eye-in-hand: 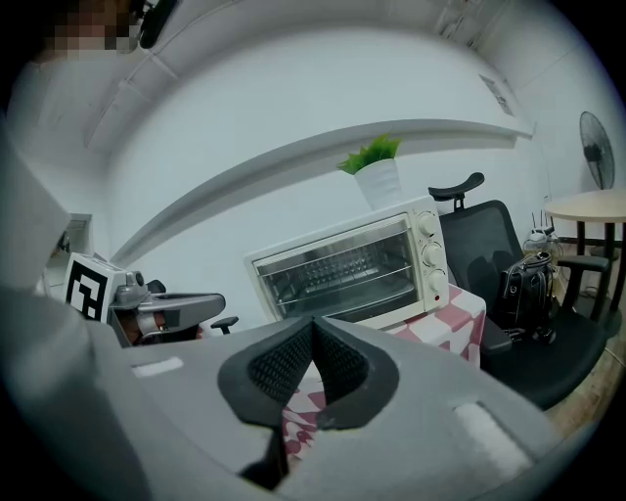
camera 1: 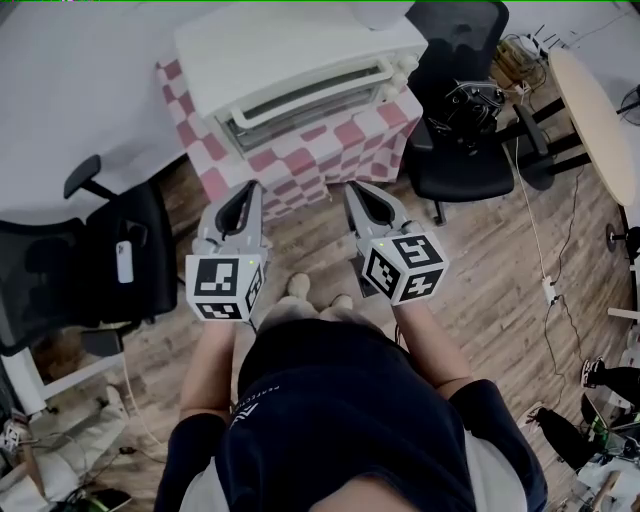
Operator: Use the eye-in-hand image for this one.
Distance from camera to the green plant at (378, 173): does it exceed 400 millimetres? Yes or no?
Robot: no
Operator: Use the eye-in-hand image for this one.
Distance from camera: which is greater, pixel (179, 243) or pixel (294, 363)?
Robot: pixel (179, 243)
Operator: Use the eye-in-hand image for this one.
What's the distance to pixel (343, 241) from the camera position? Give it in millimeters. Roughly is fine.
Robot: 261
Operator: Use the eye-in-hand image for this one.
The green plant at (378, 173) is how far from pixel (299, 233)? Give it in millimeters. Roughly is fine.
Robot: 591
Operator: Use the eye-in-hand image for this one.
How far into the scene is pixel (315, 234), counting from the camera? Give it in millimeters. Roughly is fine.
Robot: 270
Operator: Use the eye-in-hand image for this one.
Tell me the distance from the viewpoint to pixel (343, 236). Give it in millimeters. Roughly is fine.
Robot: 263
